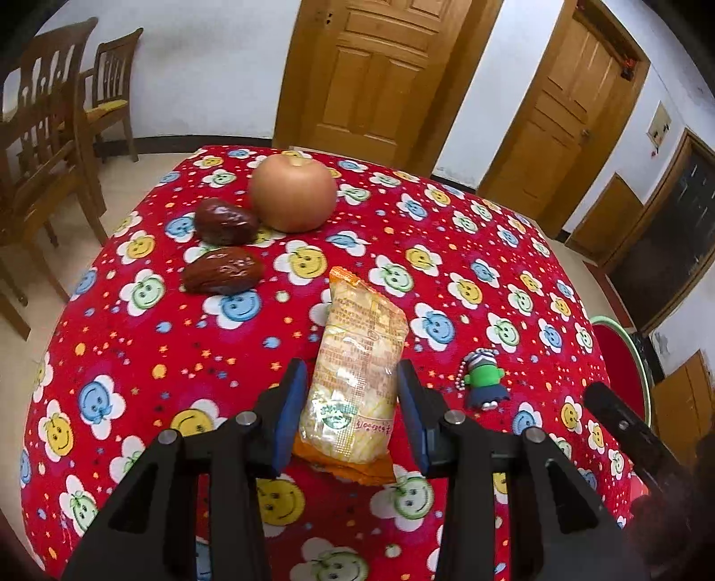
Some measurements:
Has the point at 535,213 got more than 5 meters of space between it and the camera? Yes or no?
No.
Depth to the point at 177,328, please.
0.15 meters.
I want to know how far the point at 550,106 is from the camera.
1.20 meters.
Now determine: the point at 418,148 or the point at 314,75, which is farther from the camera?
The point at 418,148.
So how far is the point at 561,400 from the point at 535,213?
2.41 meters.
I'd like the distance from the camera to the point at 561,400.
0.18 meters.
